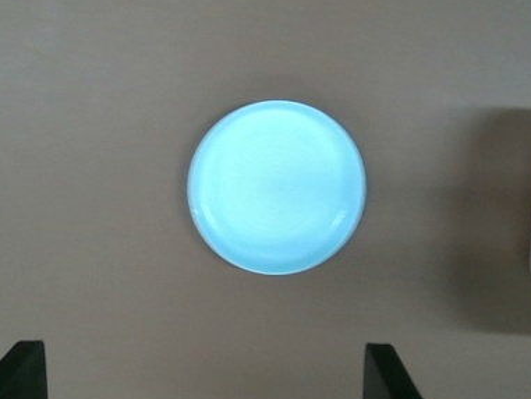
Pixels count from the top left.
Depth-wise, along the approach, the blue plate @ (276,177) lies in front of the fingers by 426 millimeters.
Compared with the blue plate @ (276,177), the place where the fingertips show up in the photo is lower.
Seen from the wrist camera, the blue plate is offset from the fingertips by 51 millimeters right.
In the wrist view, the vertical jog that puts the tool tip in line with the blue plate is 16 millimeters up.
